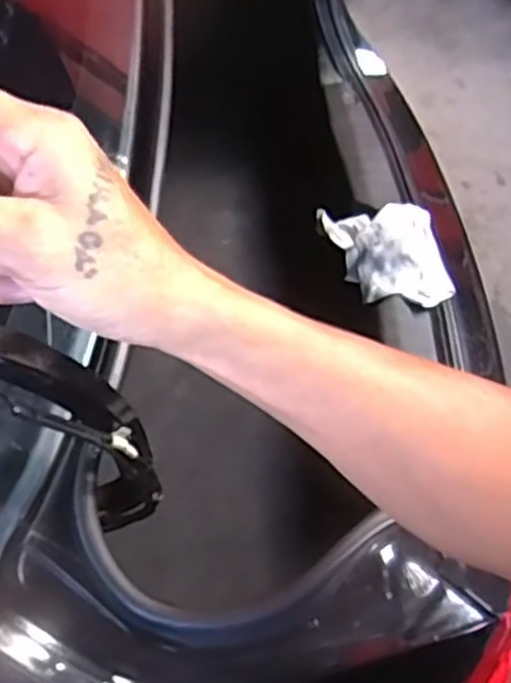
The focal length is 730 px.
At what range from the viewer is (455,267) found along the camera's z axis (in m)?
1.115

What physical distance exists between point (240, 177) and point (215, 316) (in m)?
1.050

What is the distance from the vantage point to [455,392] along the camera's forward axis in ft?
1.128

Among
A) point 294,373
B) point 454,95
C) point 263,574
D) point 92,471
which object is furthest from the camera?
point 454,95

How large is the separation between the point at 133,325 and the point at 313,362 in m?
0.081

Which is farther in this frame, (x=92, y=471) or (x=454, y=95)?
(x=454, y=95)

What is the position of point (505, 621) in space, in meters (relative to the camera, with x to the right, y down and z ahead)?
(0.168, 0.189, 0.491)

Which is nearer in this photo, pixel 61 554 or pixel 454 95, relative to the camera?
pixel 61 554

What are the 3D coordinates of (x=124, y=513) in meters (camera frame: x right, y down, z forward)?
(-0.096, 0.127, 0.540)

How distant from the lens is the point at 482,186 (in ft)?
6.534

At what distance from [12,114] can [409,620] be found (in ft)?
1.298

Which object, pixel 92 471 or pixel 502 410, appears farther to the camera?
pixel 92 471

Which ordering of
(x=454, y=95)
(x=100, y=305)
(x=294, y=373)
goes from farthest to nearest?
(x=454, y=95) → (x=294, y=373) → (x=100, y=305)

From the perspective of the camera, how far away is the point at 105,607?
19.21 inches

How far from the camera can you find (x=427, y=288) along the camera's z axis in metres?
1.022

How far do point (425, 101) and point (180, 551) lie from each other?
164.9 cm

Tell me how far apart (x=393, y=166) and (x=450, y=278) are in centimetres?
25.5

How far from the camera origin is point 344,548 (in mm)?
507

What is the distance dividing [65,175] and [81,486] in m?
0.266

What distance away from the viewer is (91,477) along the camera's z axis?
493 millimetres

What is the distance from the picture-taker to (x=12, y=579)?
479 mm

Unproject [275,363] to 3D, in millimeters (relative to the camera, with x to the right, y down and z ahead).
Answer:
(9, 10, 323)

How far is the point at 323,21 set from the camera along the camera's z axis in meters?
1.273
